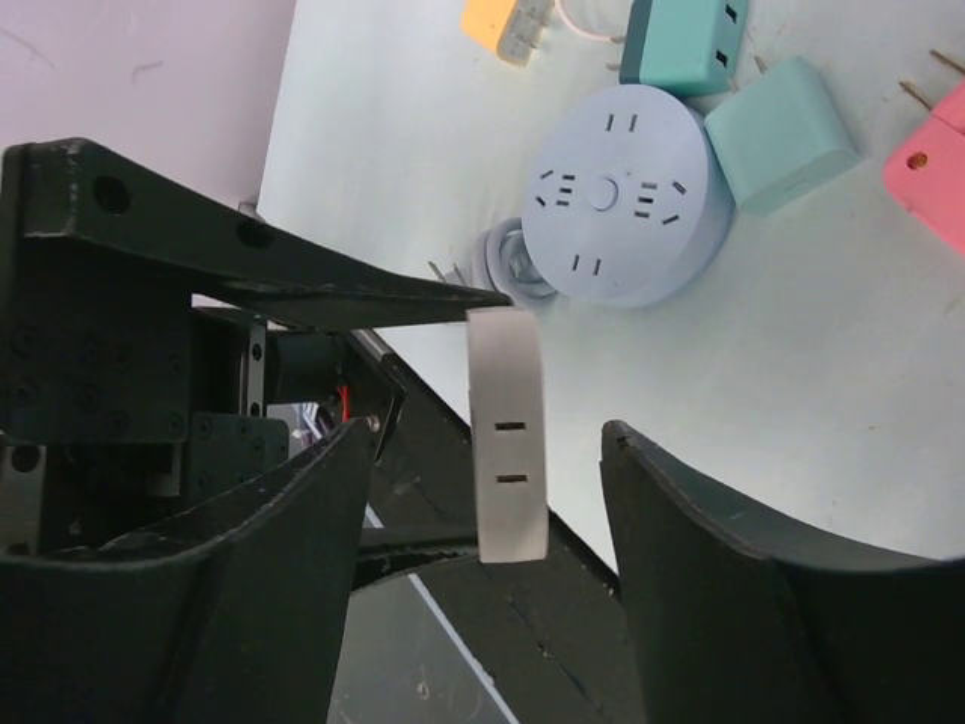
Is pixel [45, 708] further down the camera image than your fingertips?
Yes.
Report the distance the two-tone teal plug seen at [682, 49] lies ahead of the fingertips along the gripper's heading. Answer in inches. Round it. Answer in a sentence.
Ignoring sideways offset, the two-tone teal plug seen at [682, 49] is ahead of the fingertips along the gripper's pointing direction by 7 inches.
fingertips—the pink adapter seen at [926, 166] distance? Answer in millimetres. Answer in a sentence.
Distance from the claw tips to the pink adapter seen at [926, 166] is estimated at 174 millimetres.
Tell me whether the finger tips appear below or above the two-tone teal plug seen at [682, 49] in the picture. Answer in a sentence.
In the picture, the finger tips are below the two-tone teal plug seen at [682, 49].
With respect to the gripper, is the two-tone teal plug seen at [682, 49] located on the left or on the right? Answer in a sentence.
To bring the tool in line with the two-tone teal plug seen at [682, 49], nudge it right.
